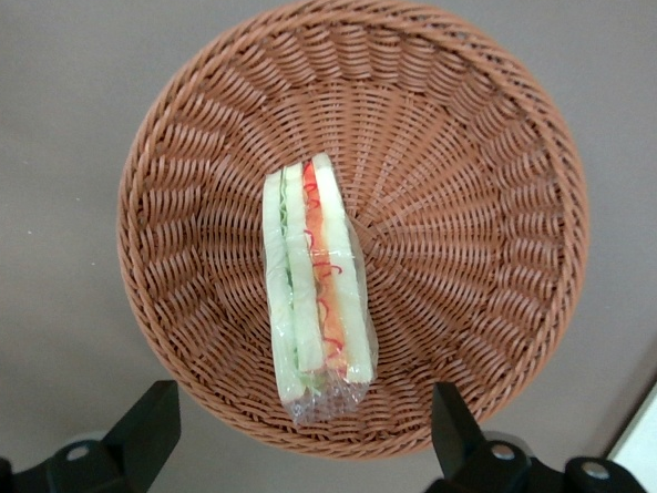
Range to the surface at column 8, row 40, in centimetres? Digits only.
31.0
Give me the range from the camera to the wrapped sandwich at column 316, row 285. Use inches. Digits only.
9.0
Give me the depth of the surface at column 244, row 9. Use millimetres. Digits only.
297
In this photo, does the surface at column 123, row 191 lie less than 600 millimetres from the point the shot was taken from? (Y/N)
Y
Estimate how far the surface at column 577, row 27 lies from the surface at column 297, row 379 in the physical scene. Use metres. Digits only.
0.292
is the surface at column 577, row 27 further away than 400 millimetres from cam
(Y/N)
N
